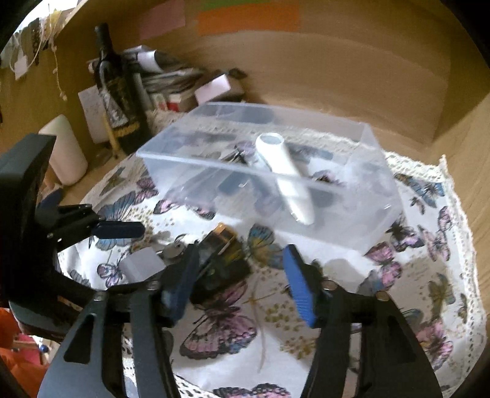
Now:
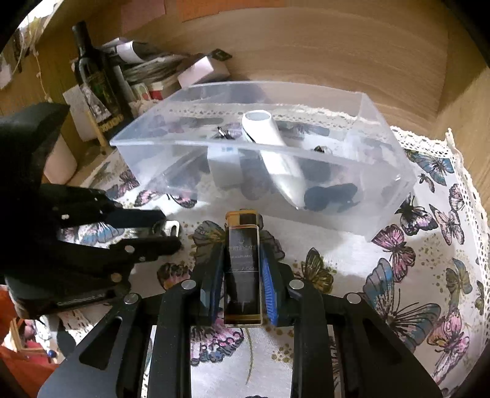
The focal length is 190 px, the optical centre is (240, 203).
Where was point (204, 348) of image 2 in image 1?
[222, 342]
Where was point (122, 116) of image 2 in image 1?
[139, 124]
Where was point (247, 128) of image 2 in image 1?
[260, 150]
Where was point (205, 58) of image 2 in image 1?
[223, 76]
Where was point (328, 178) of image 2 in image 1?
[332, 204]
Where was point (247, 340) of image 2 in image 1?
[260, 335]
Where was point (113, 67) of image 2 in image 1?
[133, 74]
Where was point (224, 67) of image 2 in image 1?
[239, 85]
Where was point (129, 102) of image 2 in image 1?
[145, 110]
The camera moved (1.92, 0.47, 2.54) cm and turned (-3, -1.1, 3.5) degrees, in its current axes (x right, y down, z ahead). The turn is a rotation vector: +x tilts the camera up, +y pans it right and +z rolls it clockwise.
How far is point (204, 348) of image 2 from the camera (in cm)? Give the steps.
Same point in image 1: (222, 342)
Lens distortion: too large to triangulate
Depth by eye ≈ 9.9 cm
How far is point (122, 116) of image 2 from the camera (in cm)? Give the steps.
Same point in image 1: (139, 124)
Lens distortion: too large to triangulate
Depth by eye ≈ 27.0 cm
